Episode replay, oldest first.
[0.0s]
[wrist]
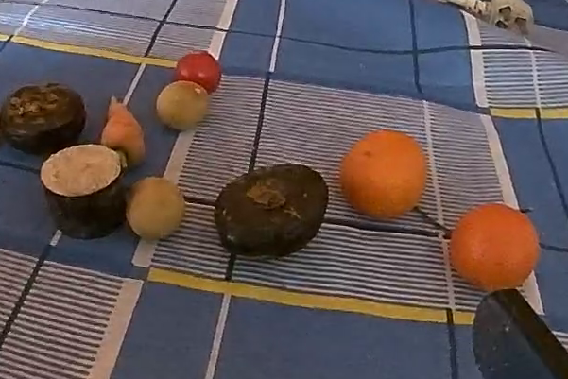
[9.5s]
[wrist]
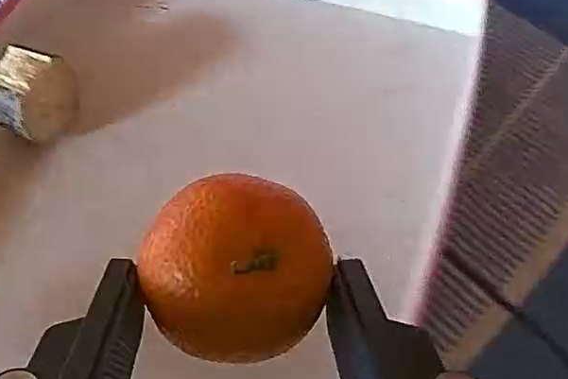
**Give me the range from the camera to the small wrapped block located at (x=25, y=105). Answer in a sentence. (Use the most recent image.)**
I'd say 19.6 centimeters.

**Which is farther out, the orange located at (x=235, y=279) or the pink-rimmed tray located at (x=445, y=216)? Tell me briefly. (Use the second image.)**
The pink-rimmed tray, I'd say.

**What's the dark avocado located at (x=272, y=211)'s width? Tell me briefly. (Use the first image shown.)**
About 4.6 centimeters across.

